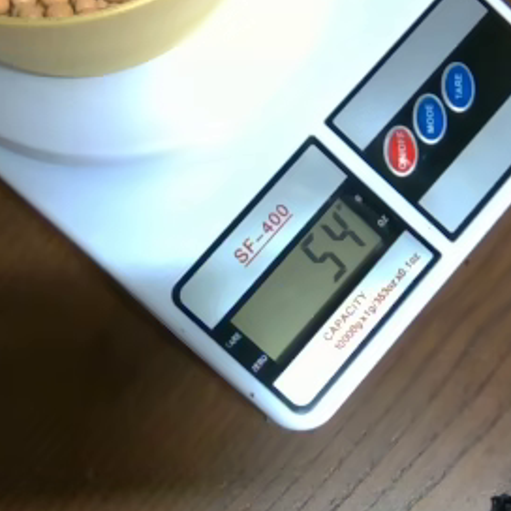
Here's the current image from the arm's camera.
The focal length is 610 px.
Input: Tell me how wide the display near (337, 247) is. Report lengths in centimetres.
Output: about 1.9 cm
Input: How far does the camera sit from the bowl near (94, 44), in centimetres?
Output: about 14.8 cm
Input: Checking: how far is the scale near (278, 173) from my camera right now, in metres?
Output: about 0.187 m
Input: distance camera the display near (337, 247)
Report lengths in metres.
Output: about 0.187 m
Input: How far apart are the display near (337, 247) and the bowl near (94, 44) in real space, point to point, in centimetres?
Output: about 9.0 cm
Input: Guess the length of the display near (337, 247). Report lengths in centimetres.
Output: about 5.0 cm
